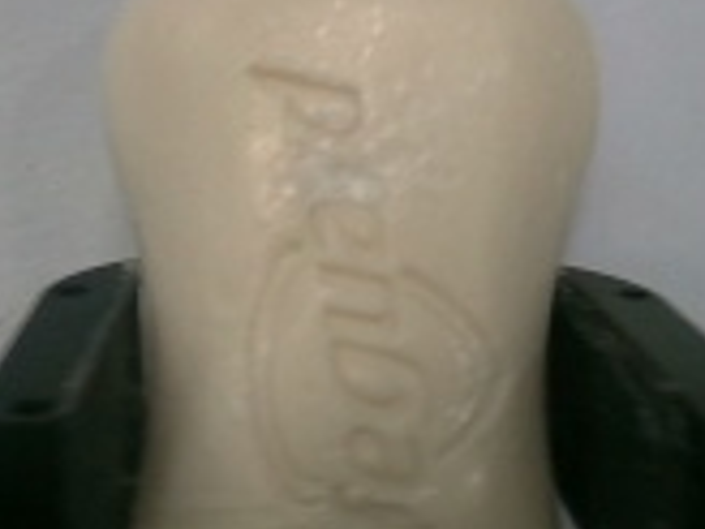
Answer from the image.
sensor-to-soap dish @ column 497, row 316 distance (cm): No soap dish in this image.
pixel of the soap bar: column 363, row 380
